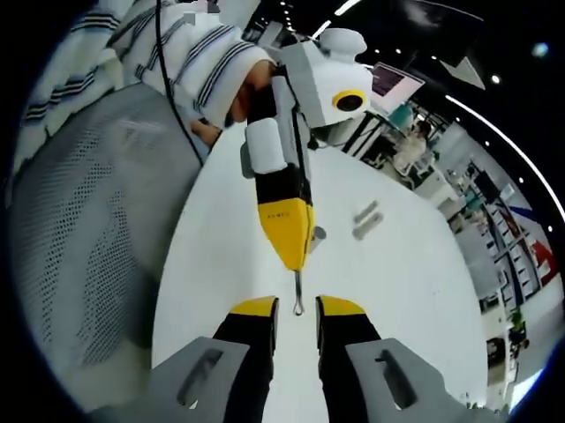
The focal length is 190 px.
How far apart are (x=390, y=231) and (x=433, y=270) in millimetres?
211

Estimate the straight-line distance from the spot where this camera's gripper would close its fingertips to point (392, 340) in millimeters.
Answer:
81

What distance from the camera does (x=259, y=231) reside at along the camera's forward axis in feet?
0.860

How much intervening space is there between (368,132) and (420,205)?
1.370 metres

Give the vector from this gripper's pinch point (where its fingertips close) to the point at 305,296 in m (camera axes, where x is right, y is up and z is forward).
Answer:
(0.013, -0.045, 0.102)

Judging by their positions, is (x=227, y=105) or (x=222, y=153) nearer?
(x=227, y=105)

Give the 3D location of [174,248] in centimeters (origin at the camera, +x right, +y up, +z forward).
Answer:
(-14.1, -4.0, 19.0)

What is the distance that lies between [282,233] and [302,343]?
0.525 ft

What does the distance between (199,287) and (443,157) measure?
5798 millimetres

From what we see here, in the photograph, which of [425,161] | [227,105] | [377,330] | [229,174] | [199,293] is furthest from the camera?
[425,161]

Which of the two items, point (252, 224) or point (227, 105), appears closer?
point (227, 105)

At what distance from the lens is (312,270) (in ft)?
0.849

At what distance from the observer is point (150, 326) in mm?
130

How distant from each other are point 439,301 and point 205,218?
22.77 inches

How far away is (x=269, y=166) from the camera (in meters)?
0.105

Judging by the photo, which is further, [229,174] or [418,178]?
[418,178]

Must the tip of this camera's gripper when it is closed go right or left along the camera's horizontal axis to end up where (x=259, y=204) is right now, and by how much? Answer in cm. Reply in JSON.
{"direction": "left", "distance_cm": 2.4}

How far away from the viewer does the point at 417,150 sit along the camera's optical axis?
185.2cm

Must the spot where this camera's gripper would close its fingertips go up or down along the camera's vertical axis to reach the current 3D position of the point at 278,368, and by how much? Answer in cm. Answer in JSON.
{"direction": "down", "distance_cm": 10.9}

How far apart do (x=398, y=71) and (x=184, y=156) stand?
88.1 cm

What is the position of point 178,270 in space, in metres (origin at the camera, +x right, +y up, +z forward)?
(-0.128, -0.063, 0.178)

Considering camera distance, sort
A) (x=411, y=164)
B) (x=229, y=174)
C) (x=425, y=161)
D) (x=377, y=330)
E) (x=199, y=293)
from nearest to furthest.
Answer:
(x=199, y=293) < (x=377, y=330) < (x=229, y=174) < (x=411, y=164) < (x=425, y=161)

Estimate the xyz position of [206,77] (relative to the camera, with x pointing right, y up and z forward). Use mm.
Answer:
(-71, 114, 111)

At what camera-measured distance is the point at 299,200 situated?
0.354 feet

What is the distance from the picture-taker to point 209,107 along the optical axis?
131 mm

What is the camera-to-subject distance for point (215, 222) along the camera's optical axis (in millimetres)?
238

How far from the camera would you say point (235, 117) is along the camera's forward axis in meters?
0.148
